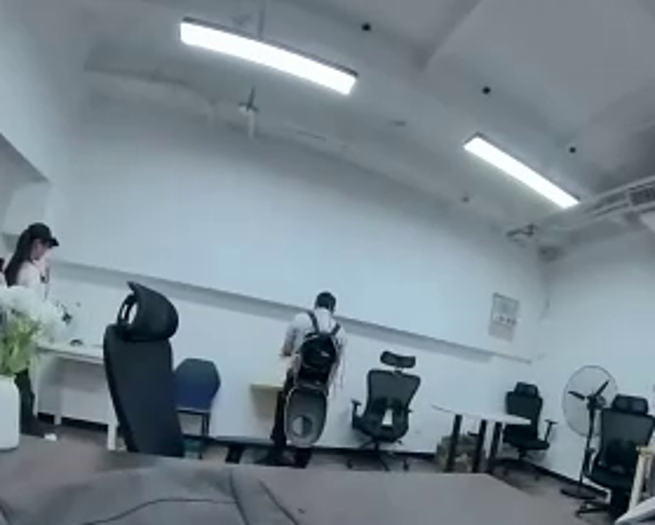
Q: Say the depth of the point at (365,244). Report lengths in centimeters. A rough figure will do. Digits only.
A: 361
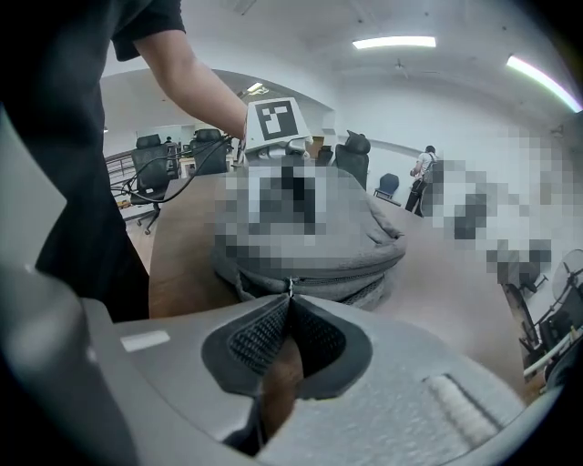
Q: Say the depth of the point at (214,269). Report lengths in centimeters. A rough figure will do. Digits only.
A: 17
